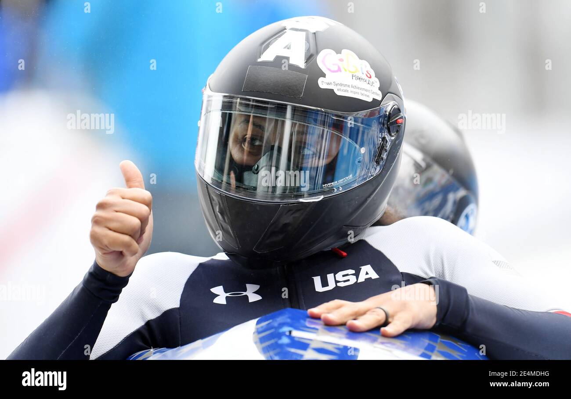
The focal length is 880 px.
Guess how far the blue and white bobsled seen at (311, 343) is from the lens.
101.9 centimetres.
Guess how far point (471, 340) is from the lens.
107.9 centimetres.
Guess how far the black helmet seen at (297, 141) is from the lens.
113.0 centimetres.
